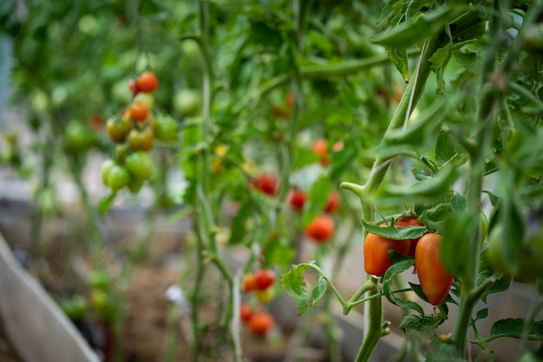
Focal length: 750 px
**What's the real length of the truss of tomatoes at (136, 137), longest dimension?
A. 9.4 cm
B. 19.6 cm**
B

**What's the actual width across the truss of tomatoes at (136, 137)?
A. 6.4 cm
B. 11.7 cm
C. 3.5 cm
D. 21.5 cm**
B

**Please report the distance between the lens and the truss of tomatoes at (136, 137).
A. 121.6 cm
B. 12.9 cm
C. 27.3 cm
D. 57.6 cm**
A

